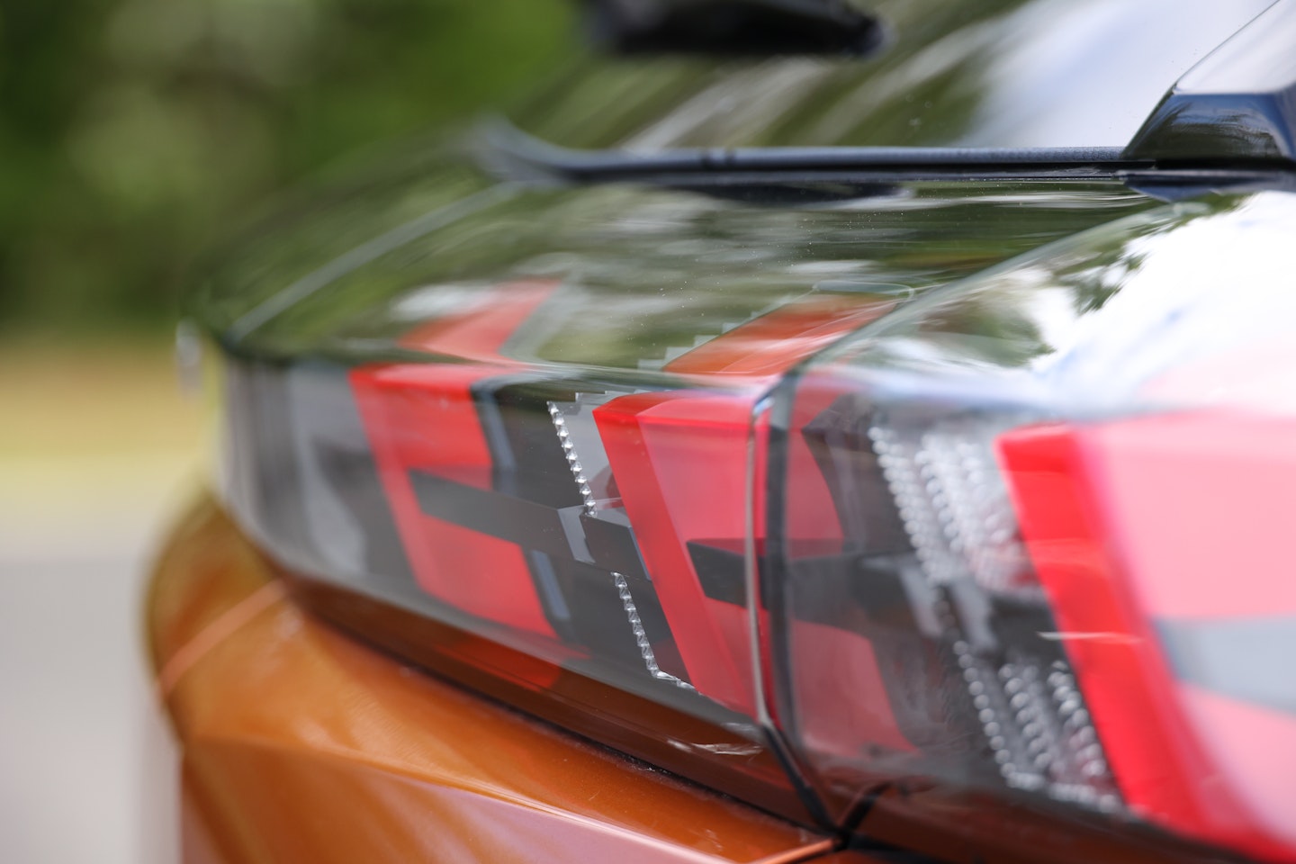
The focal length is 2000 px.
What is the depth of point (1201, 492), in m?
0.59
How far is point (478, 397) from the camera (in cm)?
74.3
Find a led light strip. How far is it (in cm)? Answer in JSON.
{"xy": [615, 575], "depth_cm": 70.1}
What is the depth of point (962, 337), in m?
0.64
